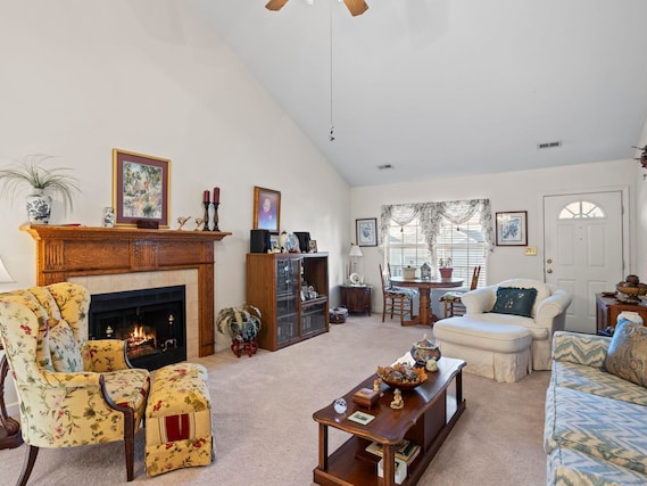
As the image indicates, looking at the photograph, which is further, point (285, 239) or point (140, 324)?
point (285, 239)

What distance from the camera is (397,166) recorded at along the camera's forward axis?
6262 mm

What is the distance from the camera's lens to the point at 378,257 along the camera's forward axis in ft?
23.1

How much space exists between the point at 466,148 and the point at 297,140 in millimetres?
2548

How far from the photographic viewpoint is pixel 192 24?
4.12 meters

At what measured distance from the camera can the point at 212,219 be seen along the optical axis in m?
4.41

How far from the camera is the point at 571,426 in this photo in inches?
70.1

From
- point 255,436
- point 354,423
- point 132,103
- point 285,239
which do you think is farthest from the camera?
point 285,239

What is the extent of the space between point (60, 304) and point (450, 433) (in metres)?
2.79

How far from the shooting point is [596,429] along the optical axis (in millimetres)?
1746

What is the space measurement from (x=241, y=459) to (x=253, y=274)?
8.88ft

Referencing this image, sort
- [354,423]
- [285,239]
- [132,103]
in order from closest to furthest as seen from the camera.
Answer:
[354,423], [132,103], [285,239]

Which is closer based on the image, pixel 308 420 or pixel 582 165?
pixel 308 420

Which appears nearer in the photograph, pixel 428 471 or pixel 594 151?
pixel 428 471

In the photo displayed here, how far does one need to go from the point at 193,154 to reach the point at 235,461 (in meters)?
3.21

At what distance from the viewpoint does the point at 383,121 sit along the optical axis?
5.24 m

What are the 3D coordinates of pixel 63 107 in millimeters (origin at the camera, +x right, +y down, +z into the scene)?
(-2239, -1162, 3065)

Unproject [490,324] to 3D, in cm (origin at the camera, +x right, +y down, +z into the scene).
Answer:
(175, 86, 393)

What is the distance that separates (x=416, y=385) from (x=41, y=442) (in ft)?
7.06

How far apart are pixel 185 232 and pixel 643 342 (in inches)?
150

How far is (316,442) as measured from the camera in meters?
2.44

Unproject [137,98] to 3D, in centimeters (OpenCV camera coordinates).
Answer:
(-187, -145, 361)

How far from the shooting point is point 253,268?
4756mm
